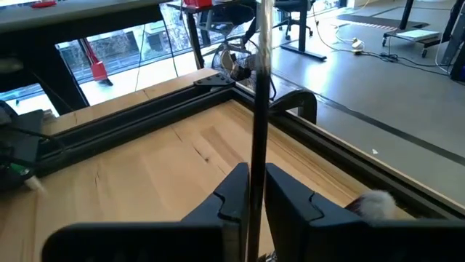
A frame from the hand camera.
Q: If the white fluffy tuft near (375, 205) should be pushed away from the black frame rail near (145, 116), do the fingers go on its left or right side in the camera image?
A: Left
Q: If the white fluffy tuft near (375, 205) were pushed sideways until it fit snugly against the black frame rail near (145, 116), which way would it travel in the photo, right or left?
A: Left
